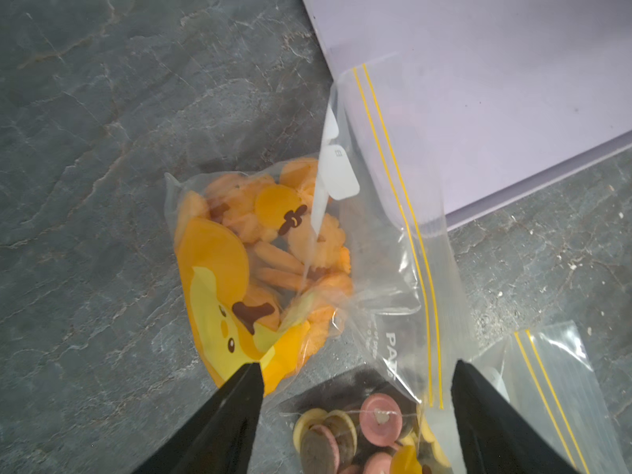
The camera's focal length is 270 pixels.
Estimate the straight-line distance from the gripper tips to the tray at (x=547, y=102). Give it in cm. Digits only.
26.3
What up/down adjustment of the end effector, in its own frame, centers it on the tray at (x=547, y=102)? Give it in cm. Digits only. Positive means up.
7.7
